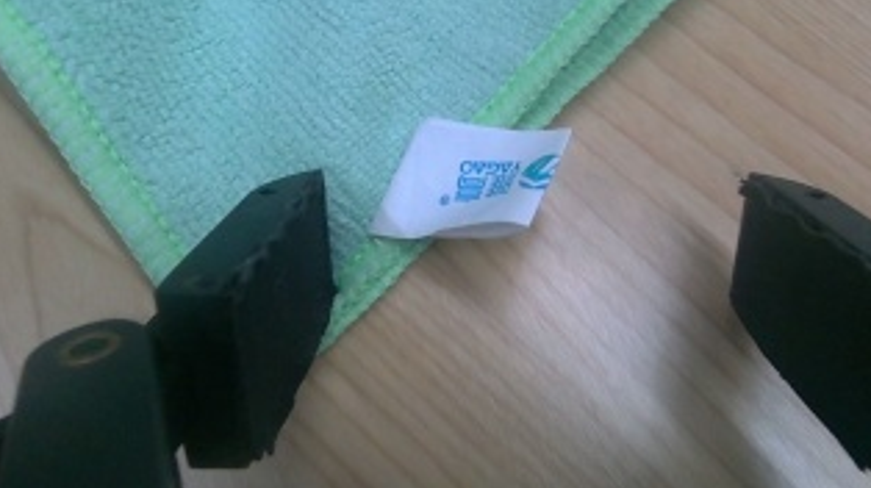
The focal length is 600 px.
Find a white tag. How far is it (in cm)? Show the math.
Pixel: (475, 170)
Edge pixels: (394, 176), (543, 190)
Span in pixels = sqrt((543 - 394)^2 + (190 - 176)^2) = 150 px
Physical span: about 2.6 cm
Depth = focal length * physical span / span in pixels = 600 * 2.6 / 150 = 10.4 cm
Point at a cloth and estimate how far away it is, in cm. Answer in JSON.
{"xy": [239, 4], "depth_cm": 11.4}
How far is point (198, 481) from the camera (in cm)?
8.3
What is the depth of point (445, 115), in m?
0.119
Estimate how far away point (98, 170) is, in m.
0.114
